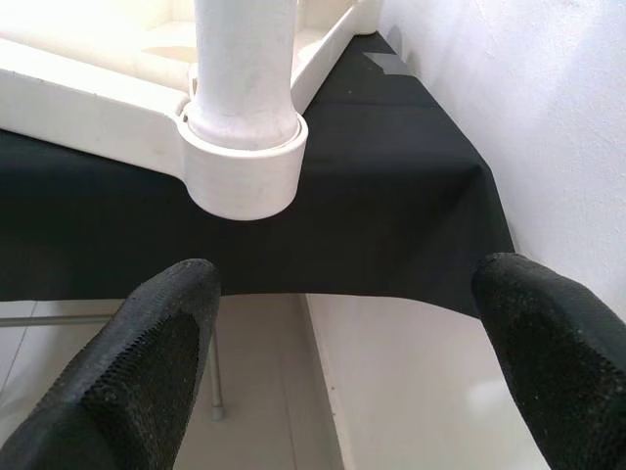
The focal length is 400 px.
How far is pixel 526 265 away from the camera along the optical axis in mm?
85

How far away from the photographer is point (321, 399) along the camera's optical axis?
0.84 metres

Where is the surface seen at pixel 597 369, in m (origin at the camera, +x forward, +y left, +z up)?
(0.060, -0.043, -0.021)

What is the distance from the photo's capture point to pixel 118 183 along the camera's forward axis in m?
0.23

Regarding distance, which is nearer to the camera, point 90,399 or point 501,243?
point 90,399

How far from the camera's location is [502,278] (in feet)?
0.28

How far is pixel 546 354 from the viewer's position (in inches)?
2.81

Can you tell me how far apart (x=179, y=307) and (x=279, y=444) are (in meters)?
0.82

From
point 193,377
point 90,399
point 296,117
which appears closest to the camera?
point 90,399

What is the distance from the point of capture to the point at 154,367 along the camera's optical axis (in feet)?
0.21

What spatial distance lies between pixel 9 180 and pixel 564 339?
0.870ft

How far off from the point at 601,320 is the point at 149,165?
0.684 feet

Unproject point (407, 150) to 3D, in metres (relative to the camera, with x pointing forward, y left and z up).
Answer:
(0.264, -0.060, 0.053)

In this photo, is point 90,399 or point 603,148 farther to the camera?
point 603,148

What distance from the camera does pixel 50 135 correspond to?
215mm

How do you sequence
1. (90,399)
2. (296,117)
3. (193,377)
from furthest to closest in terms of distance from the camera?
1. (296,117)
2. (193,377)
3. (90,399)

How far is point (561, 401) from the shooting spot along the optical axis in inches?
2.64

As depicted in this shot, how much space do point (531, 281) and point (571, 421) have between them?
2.5 cm

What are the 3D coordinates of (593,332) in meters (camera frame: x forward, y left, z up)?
(0.064, -0.044, -0.016)

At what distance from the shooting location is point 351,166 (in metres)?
0.25

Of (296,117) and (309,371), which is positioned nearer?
(296,117)

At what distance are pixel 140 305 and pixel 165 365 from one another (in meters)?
0.01
